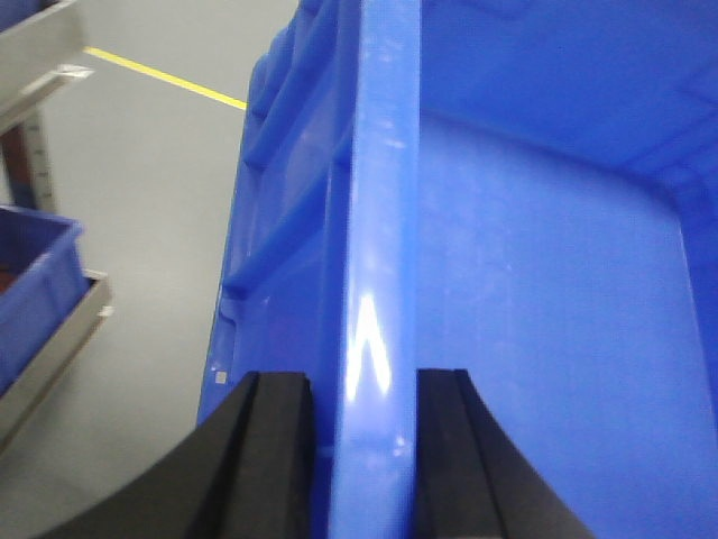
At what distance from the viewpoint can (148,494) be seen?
7.0 cm

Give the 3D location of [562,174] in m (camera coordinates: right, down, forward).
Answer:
(0.143, -0.045, 0.368)

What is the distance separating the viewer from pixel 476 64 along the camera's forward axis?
295 mm

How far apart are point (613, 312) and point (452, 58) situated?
0.612 feet

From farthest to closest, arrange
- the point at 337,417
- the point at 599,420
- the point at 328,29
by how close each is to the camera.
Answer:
the point at 599,420 → the point at 328,29 → the point at 337,417

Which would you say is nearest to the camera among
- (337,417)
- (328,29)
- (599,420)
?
(337,417)

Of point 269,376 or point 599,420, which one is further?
point 599,420

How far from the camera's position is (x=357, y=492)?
8.8 cm

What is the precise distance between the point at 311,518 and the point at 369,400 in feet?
0.072

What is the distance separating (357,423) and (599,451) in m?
0.275

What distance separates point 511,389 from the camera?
0.299 meters

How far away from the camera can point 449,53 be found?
0.955 ft

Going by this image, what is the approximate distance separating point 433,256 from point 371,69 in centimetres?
20.1

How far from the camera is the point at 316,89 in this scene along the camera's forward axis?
0.688 ft

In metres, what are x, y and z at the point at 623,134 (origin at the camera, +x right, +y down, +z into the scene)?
(0.161, -0.063, 0.325)

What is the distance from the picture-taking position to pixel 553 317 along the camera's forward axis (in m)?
0.325

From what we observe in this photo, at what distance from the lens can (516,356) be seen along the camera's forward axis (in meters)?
0.309

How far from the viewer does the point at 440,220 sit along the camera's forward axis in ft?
1.053

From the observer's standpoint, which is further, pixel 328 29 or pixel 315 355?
pixel 328 29

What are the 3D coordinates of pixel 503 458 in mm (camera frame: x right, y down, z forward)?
(23, 32, 83)

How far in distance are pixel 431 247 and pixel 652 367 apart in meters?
0.161
